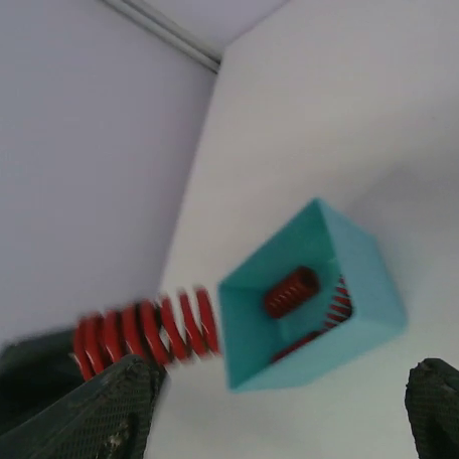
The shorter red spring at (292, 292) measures 30 mm across.
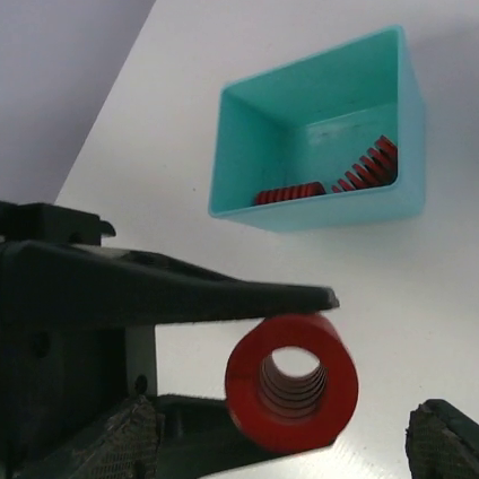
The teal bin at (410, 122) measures 150 mm across.
